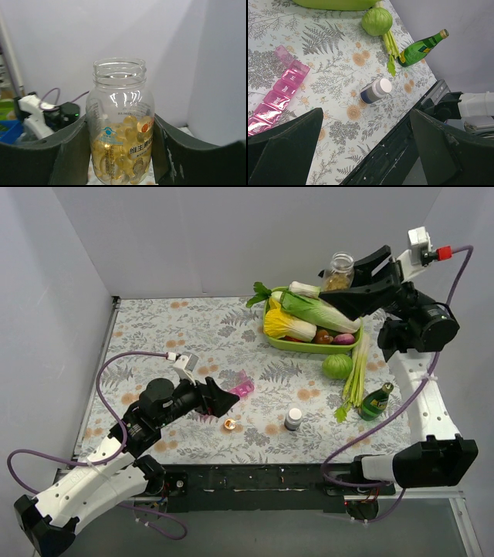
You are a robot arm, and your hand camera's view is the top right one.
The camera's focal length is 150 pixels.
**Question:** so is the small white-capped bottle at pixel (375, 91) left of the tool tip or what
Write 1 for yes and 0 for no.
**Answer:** 0

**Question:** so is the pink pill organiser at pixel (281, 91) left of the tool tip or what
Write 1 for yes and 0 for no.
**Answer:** 1

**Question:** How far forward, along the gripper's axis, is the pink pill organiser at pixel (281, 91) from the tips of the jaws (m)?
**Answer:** 0.11

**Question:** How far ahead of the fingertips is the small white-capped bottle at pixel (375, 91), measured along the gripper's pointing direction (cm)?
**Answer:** 17

